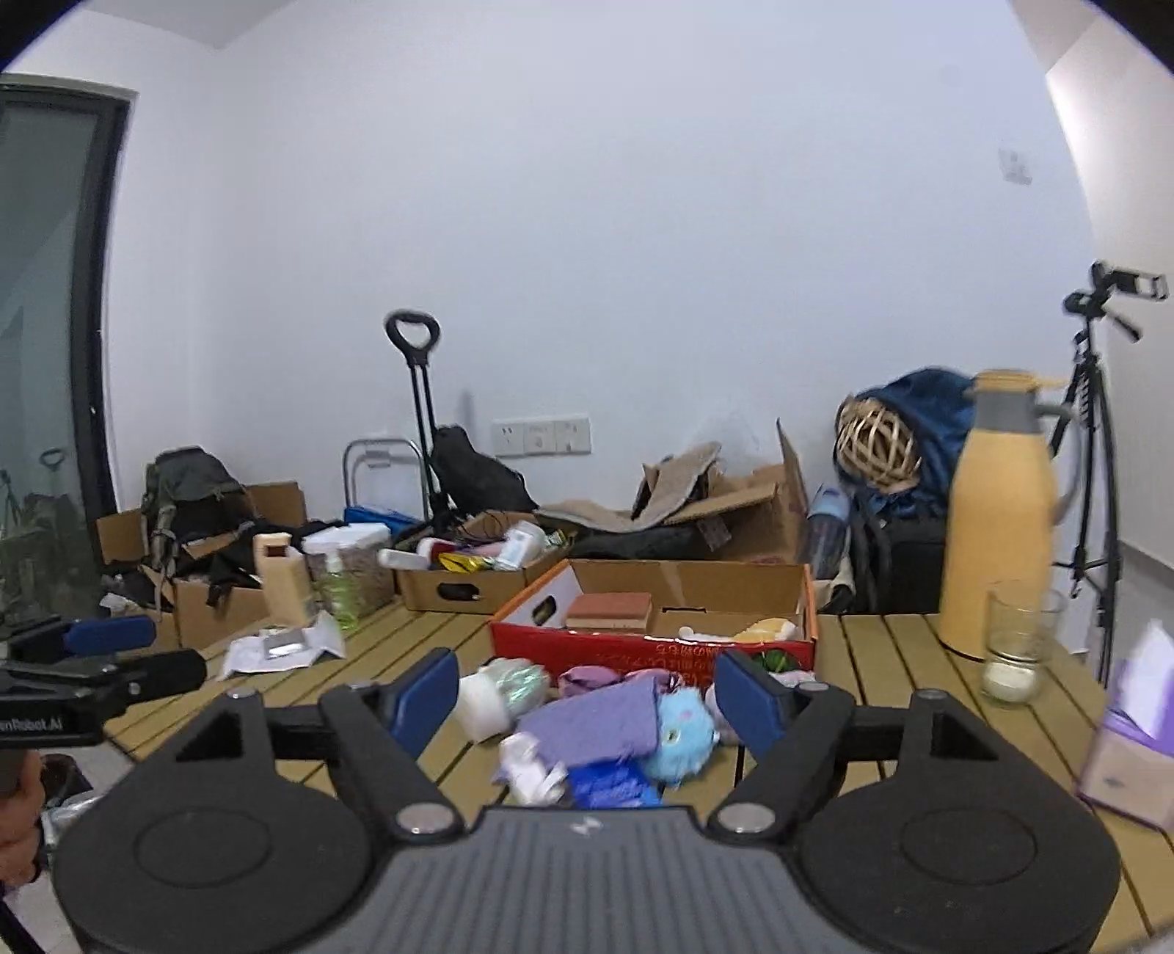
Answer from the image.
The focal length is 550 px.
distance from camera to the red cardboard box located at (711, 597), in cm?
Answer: About 70.8 cm
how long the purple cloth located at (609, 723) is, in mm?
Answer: About 97 mm
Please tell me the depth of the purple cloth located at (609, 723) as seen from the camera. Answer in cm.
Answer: About 41.3 cm
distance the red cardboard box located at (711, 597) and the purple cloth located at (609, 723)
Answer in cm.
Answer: About 33.5 cm
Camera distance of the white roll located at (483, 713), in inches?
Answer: About 17.7 in
